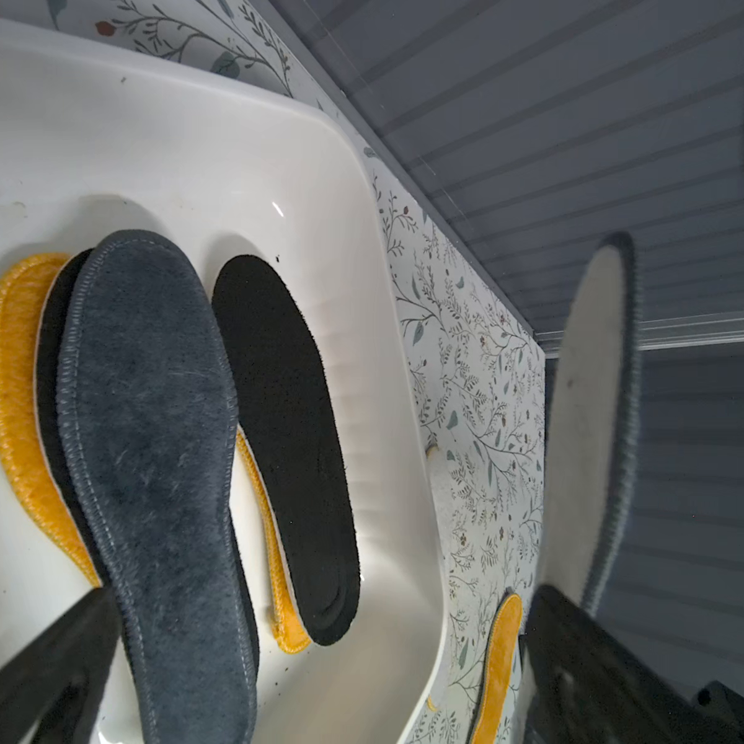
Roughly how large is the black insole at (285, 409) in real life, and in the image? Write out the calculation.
True span ~ 23.3 cm
Endpoints: (249, 255), (339, 639)
Span in pixels = sqrt((339 - 249)**2 + (639 - 255)**2) = 394 px
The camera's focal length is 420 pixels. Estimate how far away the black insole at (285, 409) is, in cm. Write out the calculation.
Depth = focal length * true span / span in pixels = 420 * 23.3 / 394 = 24.8 cm
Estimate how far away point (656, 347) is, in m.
0.733
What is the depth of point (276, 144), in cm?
23.3
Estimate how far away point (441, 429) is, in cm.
47.0
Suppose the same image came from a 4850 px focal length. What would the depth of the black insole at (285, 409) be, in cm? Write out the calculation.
Depth = focal length * true span / span in pixels = 4850 * 23.3 / 394 = 286.8 cm
